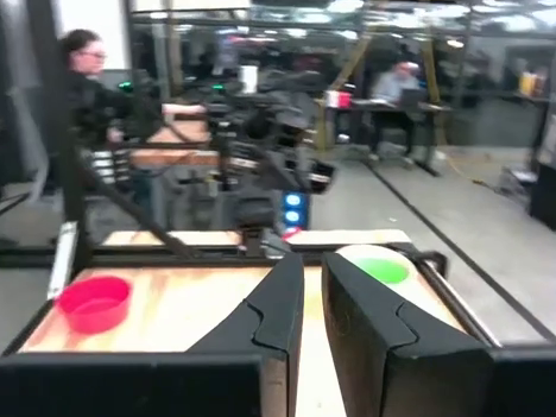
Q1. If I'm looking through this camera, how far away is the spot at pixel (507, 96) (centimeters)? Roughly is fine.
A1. 432 centimeters

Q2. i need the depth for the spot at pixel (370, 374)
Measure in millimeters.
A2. 67 millimeters

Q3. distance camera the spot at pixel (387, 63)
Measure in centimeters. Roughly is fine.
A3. 441 centimeters

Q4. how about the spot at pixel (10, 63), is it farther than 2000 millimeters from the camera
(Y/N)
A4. Y

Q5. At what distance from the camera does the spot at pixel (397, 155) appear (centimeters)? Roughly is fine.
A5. 481 centimeters

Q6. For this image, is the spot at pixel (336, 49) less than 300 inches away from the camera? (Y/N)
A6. Y

